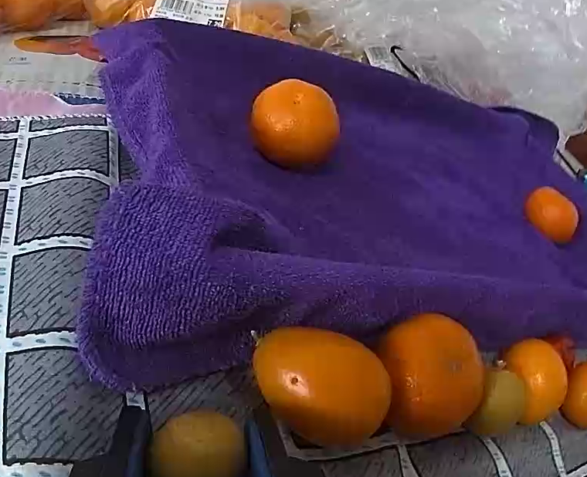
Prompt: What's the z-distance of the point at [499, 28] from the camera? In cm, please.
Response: The depth is 35.6 centimetres.

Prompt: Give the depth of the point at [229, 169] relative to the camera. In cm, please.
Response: The camera is 19.5 centimetres from the point at [229, 169].

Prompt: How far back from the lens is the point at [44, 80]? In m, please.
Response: Somewhere near 0.232 metres.

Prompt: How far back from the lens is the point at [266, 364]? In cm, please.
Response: It's roughly 12.6 centimetres from the lens.

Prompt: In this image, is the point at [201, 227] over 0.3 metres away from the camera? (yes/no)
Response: no

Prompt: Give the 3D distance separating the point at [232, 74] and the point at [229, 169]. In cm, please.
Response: Close to 10.0 centimetres.

